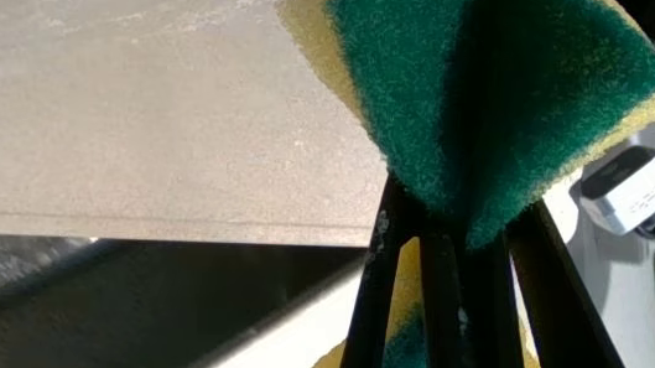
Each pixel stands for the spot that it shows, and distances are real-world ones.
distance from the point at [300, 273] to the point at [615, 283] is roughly thirty-seven centimetres
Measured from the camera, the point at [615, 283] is seventy-two centimetres away.
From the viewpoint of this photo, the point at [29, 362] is forty-six centimetres away.
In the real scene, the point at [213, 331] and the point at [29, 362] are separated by eleven centimetres, point to point.
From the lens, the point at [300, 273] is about fifty centimetres away.
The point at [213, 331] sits forty-six centimetres from the camera.
